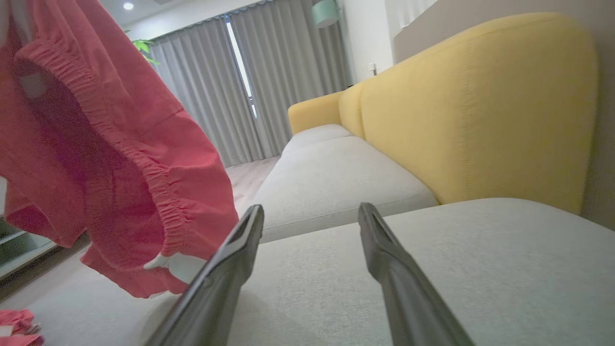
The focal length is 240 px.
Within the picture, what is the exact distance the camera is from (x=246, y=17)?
313.2 centimetres

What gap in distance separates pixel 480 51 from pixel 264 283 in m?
0.57

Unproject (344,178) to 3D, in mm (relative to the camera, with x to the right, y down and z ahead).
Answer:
(113, -43, 724)

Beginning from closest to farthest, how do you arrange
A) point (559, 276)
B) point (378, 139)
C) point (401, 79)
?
point (559, 276) < point (401, 79) < point (378, 139)

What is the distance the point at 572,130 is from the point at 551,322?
494mm

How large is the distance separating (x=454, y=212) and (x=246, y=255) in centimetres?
43.3

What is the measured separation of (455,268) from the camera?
0.908ft

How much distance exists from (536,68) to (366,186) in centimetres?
41.5

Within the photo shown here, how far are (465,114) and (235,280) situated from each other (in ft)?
1.87

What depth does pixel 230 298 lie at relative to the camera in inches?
2.79

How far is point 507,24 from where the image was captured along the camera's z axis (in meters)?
0.44

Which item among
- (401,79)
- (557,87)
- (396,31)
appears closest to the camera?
(557,87)

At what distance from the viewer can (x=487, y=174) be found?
0.51m

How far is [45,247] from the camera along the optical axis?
156.5cm

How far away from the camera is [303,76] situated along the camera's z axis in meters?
3.35

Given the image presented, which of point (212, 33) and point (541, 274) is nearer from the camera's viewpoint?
point (541, 274)

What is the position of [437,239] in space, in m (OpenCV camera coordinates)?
(0.186, 0.068, 0.337)

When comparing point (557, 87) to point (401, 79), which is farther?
point (401, 79)

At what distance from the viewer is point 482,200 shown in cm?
44.5

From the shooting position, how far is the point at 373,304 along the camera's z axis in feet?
0.83

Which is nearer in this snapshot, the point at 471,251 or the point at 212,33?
the point at 471,251

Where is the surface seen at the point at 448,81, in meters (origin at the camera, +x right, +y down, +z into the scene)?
(0.302, -0.237, 0.500)

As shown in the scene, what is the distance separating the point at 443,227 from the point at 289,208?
1.264 ft
